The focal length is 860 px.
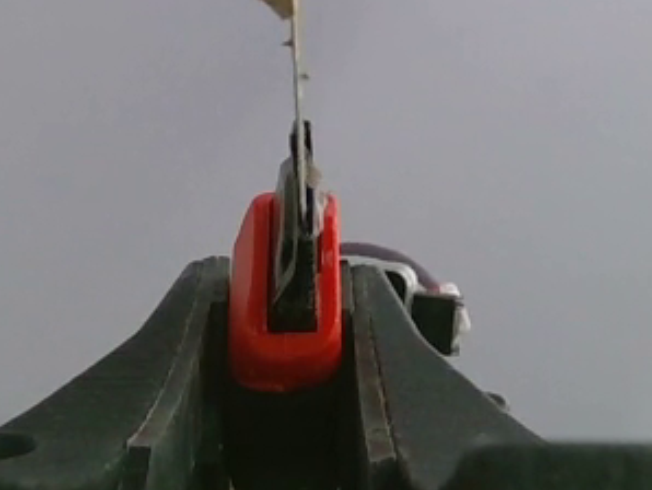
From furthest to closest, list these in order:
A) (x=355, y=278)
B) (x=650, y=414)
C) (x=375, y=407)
1. (x=650, y=414)
2. (x=355, y=278)
3. (x=375, y=407)

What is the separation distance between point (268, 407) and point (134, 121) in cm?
67.7

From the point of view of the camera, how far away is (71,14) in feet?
2.413

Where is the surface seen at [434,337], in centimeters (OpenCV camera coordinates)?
(4.0, 3.4, 32.3)

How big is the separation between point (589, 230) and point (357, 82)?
0.838 ft

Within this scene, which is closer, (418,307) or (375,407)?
(375,407)

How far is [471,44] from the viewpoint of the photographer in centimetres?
76.9

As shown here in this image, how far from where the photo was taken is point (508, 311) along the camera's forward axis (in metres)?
0.796

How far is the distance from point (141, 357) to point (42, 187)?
68.6cm

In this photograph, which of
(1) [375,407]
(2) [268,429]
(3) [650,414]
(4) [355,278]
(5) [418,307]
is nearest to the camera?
(1) [375,407]

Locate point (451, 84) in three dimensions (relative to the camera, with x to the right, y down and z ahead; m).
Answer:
(0.114, -0.147, 0.771)

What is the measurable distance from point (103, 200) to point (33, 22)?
0.166 meters

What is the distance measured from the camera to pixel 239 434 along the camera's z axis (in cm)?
11.0

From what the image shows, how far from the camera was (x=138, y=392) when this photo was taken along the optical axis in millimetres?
89

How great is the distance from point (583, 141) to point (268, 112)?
0.291 m

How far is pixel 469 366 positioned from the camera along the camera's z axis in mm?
799

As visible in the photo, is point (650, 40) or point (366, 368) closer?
point (366, 368)

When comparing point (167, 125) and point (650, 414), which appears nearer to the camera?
point (167, 125)

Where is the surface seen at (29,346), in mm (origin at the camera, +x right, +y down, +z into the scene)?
(-257, 87, 754)

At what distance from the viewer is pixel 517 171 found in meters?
0.784

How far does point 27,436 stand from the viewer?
3.01 inches

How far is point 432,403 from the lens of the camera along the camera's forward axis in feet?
0.282

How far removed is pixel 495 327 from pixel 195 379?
28.54 inches
